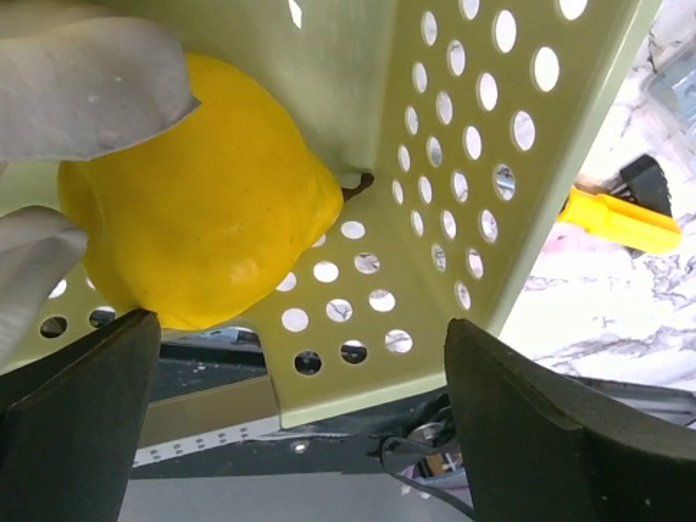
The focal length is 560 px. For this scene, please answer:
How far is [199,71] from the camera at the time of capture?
5.50 inches

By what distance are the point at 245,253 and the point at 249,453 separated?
26.2 cm

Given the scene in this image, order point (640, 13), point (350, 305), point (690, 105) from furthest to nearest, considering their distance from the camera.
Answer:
1. point (690, 105)
2. point (350, 305)
3. point (640, 13)

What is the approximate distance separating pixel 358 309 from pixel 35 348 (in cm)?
9.8

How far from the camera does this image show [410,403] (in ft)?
1.268

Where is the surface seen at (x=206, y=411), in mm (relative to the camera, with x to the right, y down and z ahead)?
(-41, 44, 161)

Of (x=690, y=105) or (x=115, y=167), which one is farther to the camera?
(x=690, y=105)

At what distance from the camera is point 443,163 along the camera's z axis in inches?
6.57

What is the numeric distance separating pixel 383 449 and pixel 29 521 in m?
0.359

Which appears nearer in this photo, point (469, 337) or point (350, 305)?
point (469, 337)

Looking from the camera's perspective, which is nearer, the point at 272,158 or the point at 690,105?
the point at 272,158

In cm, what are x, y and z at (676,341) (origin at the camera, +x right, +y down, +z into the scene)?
(26.4, 6.5, 46.2)

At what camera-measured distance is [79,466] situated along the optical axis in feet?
0.332

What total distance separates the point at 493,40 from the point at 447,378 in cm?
8.4

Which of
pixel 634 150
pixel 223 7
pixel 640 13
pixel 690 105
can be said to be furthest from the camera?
pixel 634 150

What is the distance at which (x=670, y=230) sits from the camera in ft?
0.908

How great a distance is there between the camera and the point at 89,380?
0.343 feet

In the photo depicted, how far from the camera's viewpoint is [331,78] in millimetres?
174

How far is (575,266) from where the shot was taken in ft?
1.054

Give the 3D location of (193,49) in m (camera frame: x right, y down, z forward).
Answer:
(-0.042, -0.058, 0.151)

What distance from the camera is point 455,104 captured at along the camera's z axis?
0.154 metres

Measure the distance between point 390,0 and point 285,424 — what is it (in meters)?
0.129

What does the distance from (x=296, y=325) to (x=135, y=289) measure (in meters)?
0.057
